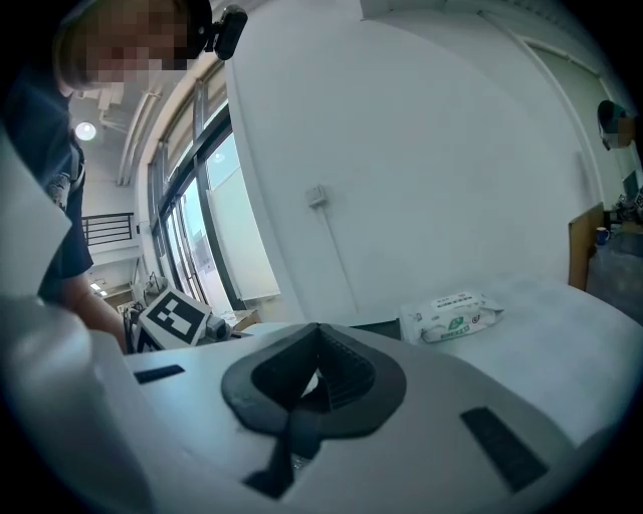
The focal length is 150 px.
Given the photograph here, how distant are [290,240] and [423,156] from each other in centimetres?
70.6

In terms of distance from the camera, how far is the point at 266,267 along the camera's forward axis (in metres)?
1.248

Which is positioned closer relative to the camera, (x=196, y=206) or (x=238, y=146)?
(x=238, y=146)

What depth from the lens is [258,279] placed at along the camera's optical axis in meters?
1.312

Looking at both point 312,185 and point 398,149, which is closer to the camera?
point 398,149

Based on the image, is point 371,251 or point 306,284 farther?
point 306,284

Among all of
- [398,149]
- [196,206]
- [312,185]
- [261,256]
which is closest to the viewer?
[398,149]

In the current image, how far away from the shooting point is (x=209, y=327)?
0.469ft

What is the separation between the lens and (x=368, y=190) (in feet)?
1.930

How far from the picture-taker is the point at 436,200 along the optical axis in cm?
49.6

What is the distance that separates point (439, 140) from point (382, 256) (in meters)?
0.557

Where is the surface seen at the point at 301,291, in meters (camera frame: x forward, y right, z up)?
(0.780, -0.105, -0.199)

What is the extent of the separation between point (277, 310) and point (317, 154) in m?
1.283

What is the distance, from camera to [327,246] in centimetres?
69.4

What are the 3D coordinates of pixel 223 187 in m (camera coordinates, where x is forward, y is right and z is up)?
(1.330, -1.011, 0.685)

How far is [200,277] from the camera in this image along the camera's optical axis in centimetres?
172.3

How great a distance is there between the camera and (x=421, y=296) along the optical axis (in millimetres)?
572

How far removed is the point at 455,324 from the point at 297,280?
0.674 m

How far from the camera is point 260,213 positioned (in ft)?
2.561

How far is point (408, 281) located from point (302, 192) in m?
0.622

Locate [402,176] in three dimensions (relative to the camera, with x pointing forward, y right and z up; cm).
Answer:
(52.8, 32.2, 31.1)

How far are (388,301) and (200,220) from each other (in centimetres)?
208.1

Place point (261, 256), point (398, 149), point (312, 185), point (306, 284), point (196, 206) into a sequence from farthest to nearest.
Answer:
point (196, 206) > point (261, 256) > point (306, 284) > point (312, 185) > point (398, 149)
